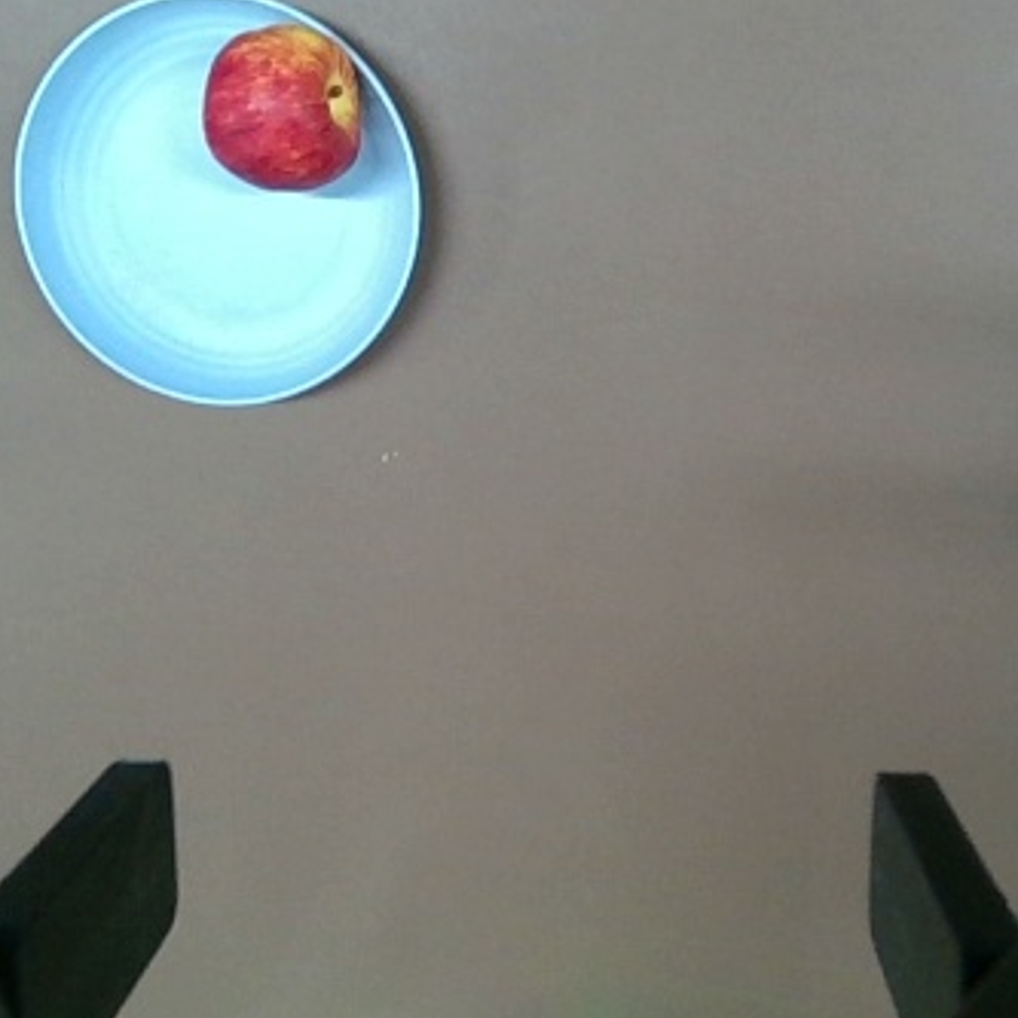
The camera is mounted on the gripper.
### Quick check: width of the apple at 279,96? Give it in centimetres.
About 7 centimetres.

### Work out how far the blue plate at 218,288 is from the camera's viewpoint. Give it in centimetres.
About 60 centimetres.

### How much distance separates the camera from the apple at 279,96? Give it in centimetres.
About 51 centimetres.

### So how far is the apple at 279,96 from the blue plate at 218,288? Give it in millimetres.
About 129 millimetres.

